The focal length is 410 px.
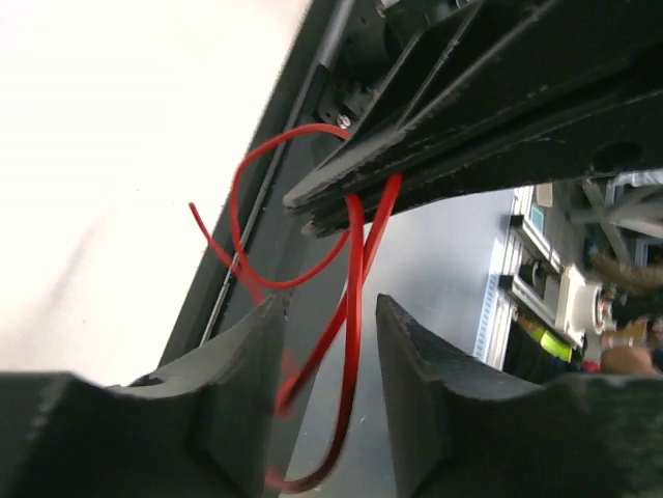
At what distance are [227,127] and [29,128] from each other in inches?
5.89

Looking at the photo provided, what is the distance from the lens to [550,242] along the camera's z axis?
91.7cm

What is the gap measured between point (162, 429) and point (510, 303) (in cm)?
82.5

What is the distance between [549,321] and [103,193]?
3.247 feet

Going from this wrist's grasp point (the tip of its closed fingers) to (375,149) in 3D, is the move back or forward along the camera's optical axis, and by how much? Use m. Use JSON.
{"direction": "back", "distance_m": 0.029}

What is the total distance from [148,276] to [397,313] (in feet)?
0.83

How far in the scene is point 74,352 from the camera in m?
0.28

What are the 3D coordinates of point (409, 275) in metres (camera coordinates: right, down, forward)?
(0.108, 0.025, 0.563)

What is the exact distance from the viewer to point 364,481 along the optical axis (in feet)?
1.67

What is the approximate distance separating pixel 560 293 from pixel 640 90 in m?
1.08

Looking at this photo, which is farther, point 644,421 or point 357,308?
point 357,308

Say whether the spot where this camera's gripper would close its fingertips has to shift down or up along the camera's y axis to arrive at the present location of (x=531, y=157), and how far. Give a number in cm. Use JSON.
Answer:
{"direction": "up", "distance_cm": 4.1}

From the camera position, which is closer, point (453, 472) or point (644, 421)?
point (644, 421)

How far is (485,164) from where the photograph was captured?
4.10 inches

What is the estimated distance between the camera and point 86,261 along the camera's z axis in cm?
29.0

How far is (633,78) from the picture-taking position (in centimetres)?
8.3

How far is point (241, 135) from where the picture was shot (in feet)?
1.25

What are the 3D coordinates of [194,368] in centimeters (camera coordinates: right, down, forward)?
(-2.7, 2.2, 8.1)

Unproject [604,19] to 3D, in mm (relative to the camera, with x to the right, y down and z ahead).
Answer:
(56, -49, 83)

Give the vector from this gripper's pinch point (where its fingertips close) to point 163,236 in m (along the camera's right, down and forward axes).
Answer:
(-0.134, -0.034, 0.179)

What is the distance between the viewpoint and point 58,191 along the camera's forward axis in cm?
27.8

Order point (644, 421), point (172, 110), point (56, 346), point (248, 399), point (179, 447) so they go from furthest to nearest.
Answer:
point (172, 110), point (56, 346), point (248, 399), point (179, 447), point (644, 421)

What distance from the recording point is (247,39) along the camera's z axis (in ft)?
1.26

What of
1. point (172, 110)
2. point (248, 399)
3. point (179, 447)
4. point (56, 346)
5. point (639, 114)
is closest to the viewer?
point (179, 447)

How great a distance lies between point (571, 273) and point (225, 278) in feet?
3.15

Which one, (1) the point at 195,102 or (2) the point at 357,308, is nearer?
(2) the point at 357,308

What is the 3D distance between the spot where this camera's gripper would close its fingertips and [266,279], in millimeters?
254
